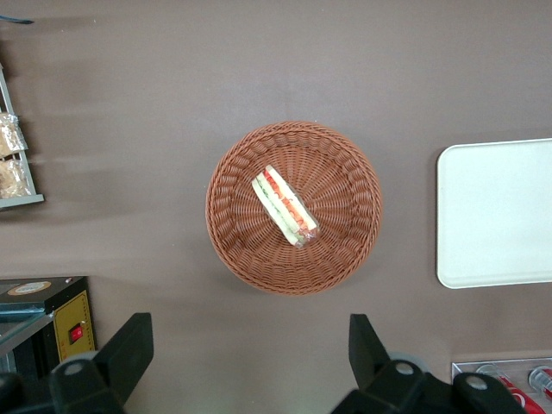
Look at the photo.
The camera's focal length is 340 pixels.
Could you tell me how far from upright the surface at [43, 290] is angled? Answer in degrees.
1
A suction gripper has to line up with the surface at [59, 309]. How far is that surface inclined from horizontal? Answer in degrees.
86
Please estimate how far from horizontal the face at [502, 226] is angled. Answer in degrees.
0
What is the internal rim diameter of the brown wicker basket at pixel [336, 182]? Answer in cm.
27.5
